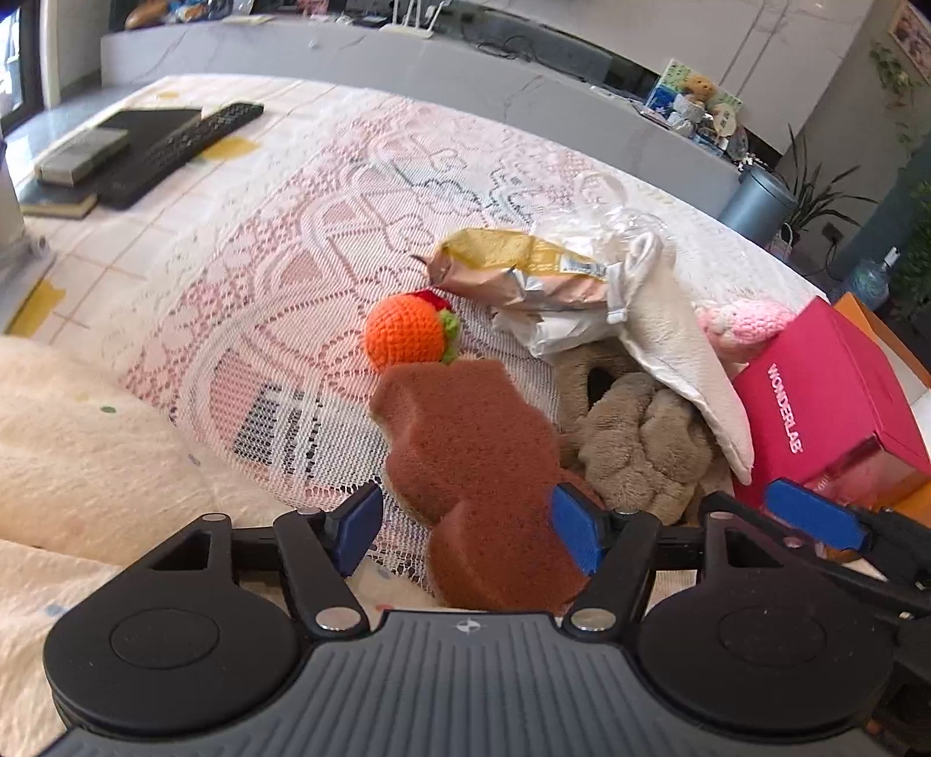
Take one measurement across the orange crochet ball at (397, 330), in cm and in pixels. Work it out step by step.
Actual size ≈ 4.7 cm
Edge pixels: (362, 336), (460, 322)
Size in the image = √((460 - 362)² + (336 - 322)²) = 99 px
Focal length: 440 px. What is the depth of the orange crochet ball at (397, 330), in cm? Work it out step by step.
Distance from the camera = focal length · actual size / size in the image = 440 · 4.7 / 99 = 20.9 cm
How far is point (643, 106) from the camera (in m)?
1.394
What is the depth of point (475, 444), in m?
0.152
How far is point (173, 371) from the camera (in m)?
0.185
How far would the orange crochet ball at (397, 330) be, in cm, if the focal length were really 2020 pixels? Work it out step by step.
Distance from the camera = focal length · actual size / size in the image = 2020 · 4.7 / 99 = 95.9 cm
